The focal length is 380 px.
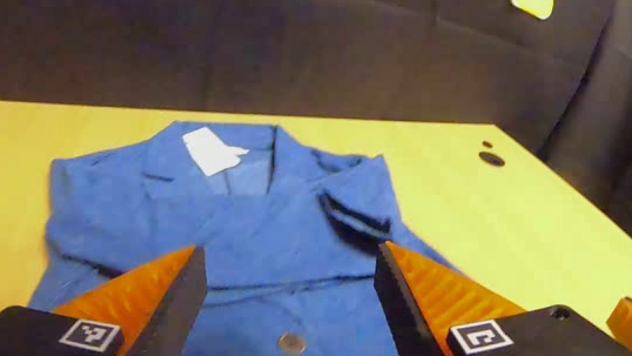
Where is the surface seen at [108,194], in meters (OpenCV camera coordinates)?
(-0.198, 0.025, 0.324)

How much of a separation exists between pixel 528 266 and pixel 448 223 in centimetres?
11.8

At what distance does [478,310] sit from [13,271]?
33.5cm

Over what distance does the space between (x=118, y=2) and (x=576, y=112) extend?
3.286ft

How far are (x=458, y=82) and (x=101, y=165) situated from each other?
60.6cm

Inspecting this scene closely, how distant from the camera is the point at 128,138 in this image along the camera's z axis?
1.482 feet

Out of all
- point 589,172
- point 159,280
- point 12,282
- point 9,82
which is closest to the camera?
point 159,280

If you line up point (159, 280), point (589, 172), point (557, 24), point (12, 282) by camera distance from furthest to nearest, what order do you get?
1. point (589, 172)
2. point (557, 24)
3. point (12, 282)
4. point (159, 280)

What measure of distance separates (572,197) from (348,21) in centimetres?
50.0

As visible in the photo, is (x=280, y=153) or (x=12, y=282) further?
(x=280, y=153)

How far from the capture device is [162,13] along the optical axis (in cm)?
40.1

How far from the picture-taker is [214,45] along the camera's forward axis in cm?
46.0

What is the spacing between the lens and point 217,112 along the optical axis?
1.776 feet

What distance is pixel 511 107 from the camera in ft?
2.499

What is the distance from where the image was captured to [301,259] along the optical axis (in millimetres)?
331

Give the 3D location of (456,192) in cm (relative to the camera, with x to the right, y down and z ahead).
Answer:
(19.3, 2.7, 49.5)

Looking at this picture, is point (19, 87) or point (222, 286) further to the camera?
point (19, 87)

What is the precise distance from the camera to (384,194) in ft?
1.351

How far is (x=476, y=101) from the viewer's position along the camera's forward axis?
2.315 ft

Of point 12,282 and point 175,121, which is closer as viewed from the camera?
point 12,282

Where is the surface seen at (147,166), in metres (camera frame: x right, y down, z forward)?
(-0.188, -0.010, 0.391)

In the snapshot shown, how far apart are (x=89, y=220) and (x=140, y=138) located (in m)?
0.209

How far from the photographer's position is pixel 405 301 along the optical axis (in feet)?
0.362
